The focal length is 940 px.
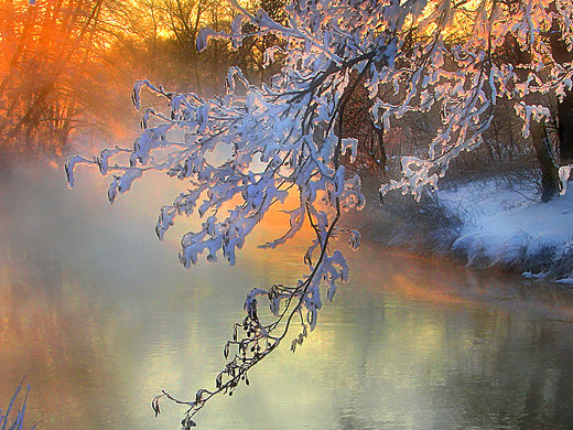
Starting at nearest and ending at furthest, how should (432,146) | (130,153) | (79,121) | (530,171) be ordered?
(130,153) < (432,146) < (530,171) < (79,121)

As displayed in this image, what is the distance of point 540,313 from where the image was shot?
16435mm

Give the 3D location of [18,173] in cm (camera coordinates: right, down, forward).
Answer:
(-889, -140, 3043)

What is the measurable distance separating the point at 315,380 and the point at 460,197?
47.4 ft

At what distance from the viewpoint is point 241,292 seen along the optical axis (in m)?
18.3

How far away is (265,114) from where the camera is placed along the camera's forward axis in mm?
4707

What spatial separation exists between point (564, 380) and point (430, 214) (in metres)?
12.1

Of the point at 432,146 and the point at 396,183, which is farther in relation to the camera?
the point at 396,183

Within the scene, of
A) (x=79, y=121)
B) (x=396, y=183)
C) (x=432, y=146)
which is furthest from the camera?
(x=79, y=121)

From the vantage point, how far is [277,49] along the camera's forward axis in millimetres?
5969

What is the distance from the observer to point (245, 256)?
24.0 metres

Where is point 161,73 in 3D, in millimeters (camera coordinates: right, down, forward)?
(-4746, -5347, 35523)

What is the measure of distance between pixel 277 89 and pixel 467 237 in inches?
696

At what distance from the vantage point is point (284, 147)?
4586 mm

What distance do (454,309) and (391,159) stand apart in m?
13.5

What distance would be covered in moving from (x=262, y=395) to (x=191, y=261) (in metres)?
7.27

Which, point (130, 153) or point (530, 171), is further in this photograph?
point (530, 171)

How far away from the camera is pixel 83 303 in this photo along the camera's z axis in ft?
56.3

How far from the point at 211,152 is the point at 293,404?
670 centimetres

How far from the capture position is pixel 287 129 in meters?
4.63

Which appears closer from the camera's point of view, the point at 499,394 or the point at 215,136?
the point at 215,136

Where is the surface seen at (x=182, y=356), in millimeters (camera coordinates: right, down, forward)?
(-1432, 1952, 12775)

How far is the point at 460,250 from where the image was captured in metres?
22.3
